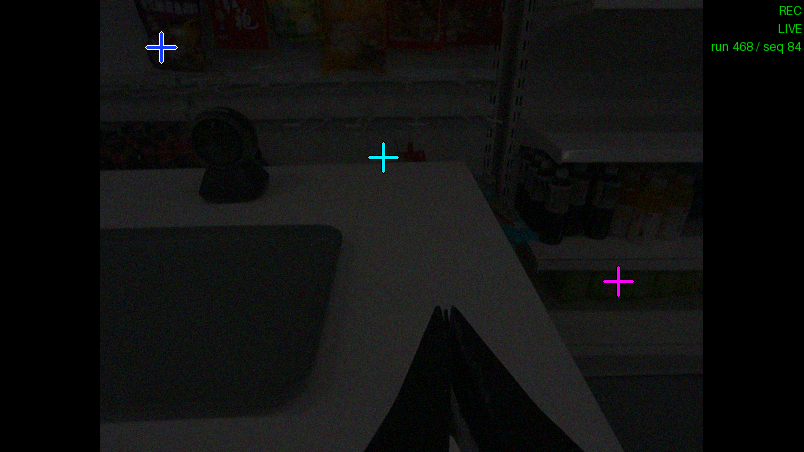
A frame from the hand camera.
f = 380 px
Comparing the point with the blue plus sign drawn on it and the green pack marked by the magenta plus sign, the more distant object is the green pack marked by the magenta plus sign.
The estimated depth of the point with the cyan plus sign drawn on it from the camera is 1.192 m.
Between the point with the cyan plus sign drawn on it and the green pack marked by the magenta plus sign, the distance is 0.839 m.
